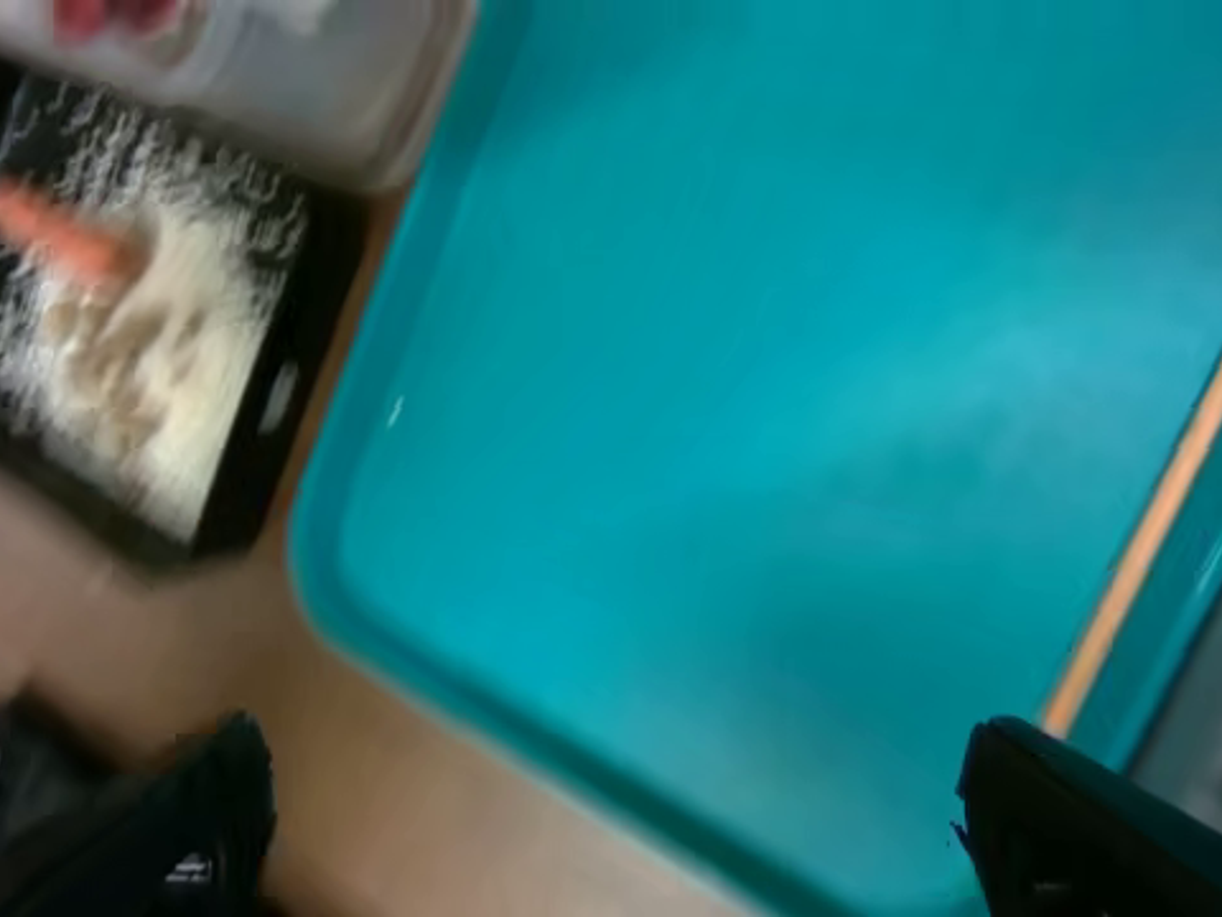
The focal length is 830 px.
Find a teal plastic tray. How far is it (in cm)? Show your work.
Location: (831, 255)
Opposite edges: (435, 143), (1152, 487)
Apparent size = √((1152 - 435)² + (487 - 143)²) = 795 px
True size ≈ 28.1 cm
Depth = focal length × true size / apparent size = 830 × 28.1 / 795 = 29.3 cm
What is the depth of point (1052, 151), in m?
0.258
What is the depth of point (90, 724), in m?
0.408
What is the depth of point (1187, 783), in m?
0.204
